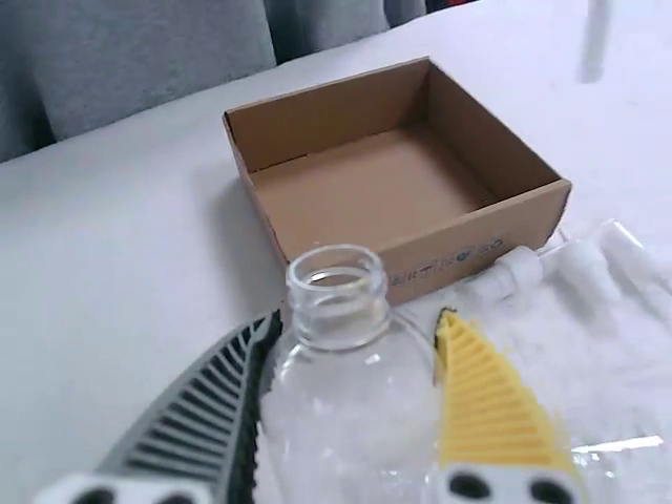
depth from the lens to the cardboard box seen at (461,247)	25 cm.
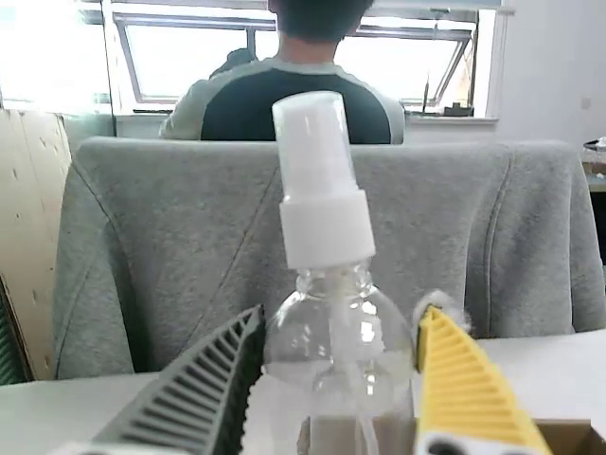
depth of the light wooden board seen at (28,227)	94 cm.
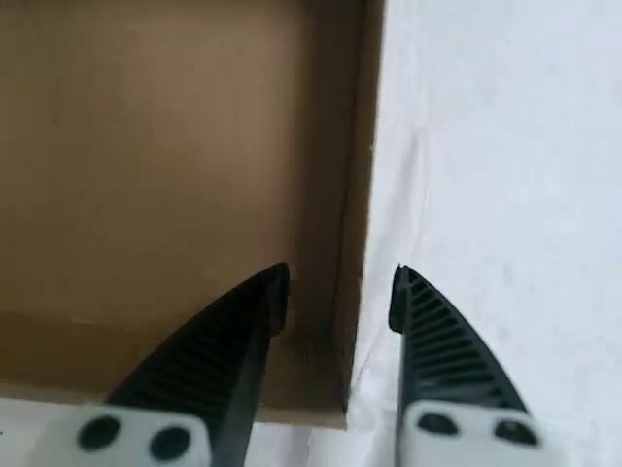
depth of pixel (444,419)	8 cm.
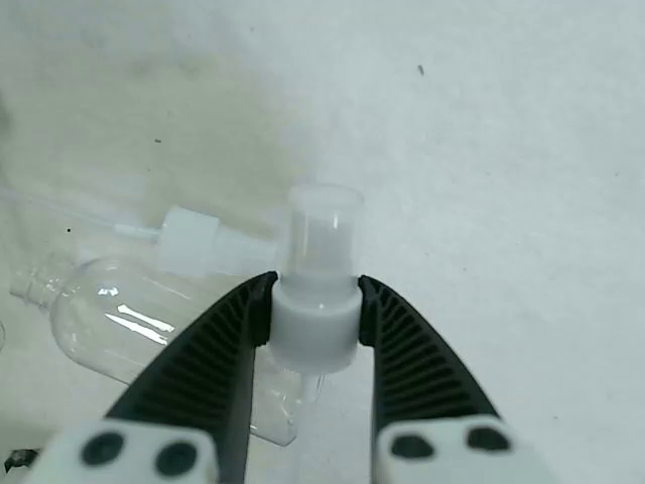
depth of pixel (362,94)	14 cm.
